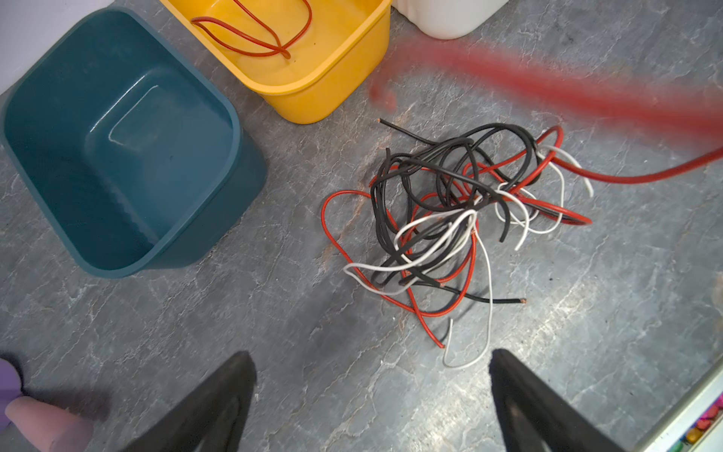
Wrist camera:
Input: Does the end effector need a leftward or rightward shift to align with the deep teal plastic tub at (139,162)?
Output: left
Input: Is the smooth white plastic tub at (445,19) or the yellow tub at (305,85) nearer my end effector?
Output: yellow tub
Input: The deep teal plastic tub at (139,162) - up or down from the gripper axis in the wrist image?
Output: up
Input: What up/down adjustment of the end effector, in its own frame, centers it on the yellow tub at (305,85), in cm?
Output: up: 8.8
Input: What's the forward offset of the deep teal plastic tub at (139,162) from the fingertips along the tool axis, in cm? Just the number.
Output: 22.3
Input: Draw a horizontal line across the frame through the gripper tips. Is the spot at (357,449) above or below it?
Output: below
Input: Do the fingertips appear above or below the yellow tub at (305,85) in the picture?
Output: below
